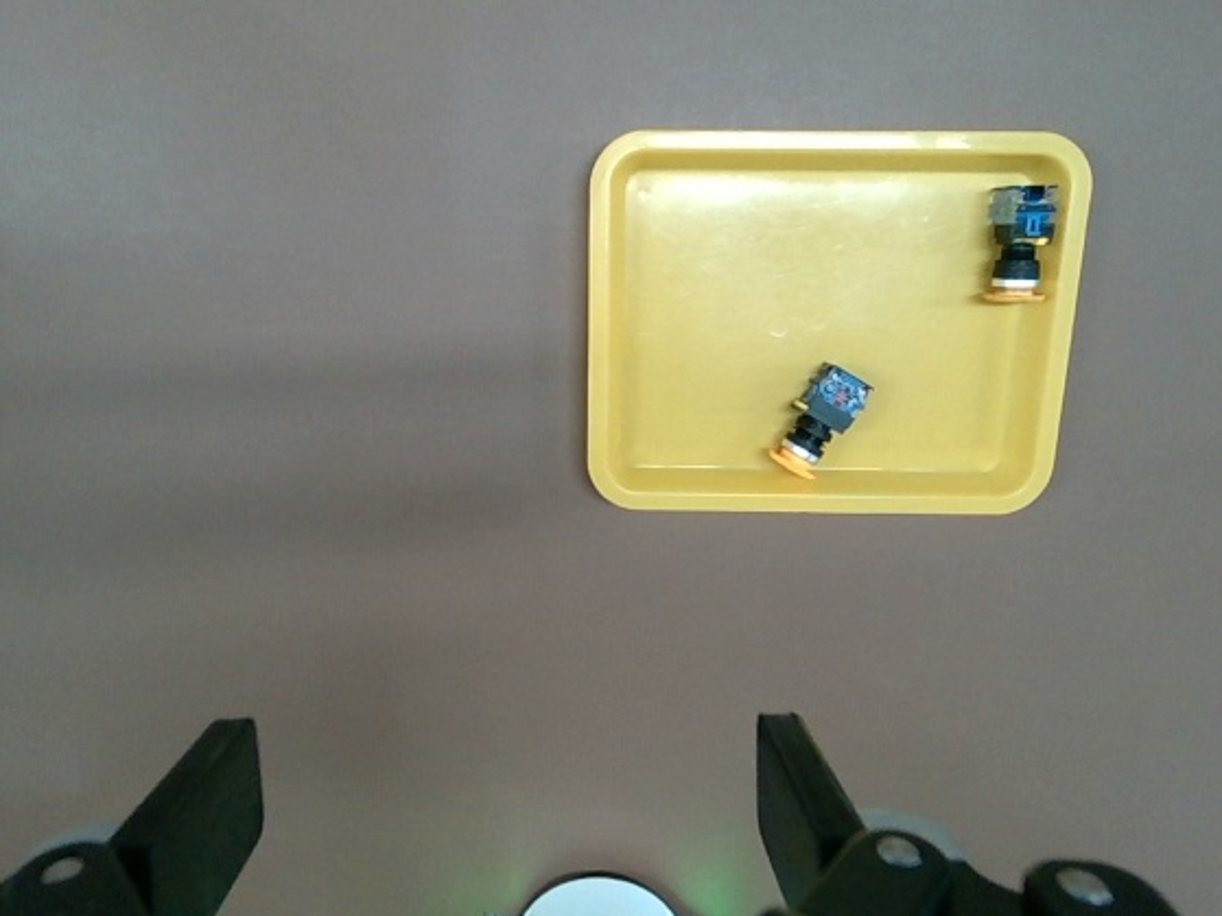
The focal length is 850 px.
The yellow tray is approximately 33.3cm in width.
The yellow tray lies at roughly 59.8cm from the camera.
